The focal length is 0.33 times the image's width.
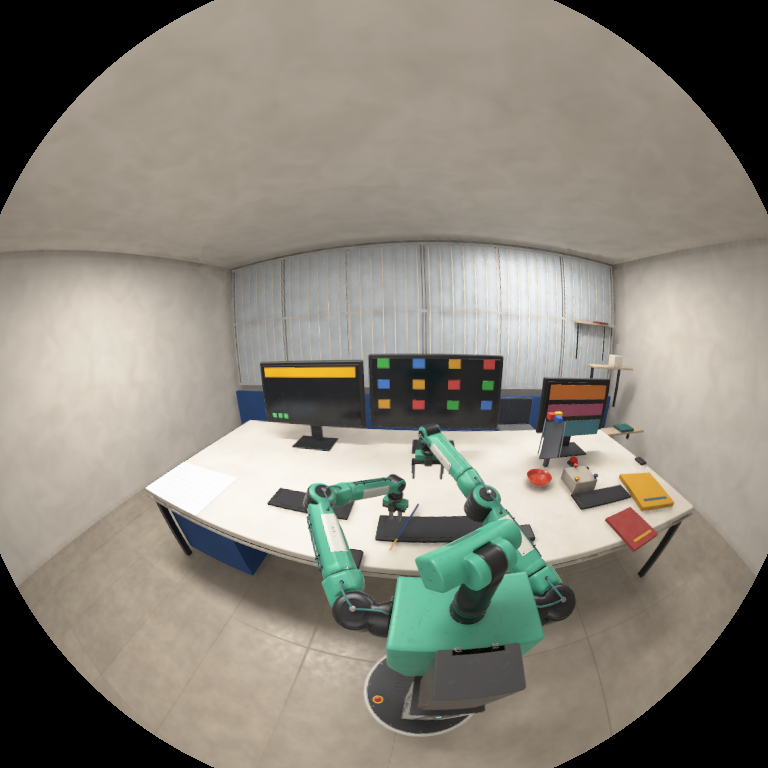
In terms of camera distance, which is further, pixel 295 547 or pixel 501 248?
pixel 501 248

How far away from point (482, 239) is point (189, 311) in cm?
456.6

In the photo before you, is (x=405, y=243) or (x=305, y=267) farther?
(x=305, y=267)

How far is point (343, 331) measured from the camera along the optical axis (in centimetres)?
367.9

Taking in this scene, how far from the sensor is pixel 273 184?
1.502 meters

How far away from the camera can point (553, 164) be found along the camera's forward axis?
1040mm

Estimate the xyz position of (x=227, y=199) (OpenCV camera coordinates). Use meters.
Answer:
(-1.404, -1.655, 1.533)

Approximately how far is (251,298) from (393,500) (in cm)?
410.9

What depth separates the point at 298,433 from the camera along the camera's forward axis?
7.752 ft

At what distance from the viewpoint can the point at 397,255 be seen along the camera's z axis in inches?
129.77

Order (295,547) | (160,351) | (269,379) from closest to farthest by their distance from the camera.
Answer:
(295,547) < (269,379) < (160,351)

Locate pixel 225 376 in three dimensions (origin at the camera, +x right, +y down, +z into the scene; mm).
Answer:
(-2899, -137, 4005)

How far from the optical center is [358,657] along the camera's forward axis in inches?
33.70

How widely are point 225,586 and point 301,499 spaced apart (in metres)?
1.126

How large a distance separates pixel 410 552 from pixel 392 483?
39.9 centimetres

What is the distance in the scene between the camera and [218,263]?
10.920 ft

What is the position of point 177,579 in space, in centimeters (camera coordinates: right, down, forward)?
(-168.1, 159.1, 111.0)

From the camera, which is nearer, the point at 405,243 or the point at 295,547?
the point at 295,547

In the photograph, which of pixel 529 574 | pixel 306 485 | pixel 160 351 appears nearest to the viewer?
pixel 529 574

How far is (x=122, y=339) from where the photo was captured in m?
1.881

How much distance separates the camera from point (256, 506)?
4.206 feet

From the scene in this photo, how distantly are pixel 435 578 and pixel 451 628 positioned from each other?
19.0cm

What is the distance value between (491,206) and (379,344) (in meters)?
2.382
